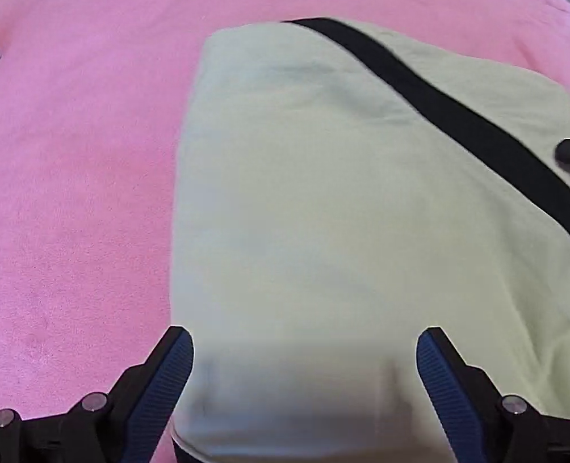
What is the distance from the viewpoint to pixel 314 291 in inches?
6.48

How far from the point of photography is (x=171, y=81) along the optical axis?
29.6 centimetres

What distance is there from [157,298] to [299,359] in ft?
0.39

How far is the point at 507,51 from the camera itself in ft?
1.02

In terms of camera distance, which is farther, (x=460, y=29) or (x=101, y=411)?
(x=460, y=29)

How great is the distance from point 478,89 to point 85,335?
1.112 ft

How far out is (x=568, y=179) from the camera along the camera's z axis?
0.18m

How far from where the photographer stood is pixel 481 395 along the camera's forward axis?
0.234 feet

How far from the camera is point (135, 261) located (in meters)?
0.23

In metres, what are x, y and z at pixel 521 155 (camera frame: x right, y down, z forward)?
(0.158, -0.053, 0.193)

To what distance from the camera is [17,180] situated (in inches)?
10.30

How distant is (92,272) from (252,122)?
6.12 inches

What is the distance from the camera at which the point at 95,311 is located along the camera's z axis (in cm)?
21.7

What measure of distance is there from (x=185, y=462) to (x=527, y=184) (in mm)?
259

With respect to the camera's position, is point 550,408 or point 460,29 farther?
point 460,29

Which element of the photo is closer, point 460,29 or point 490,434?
point 490,434

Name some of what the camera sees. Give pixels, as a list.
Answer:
- folded garment (360,226)

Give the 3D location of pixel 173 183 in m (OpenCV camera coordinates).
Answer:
(-0.084, -0.036, 0.254)
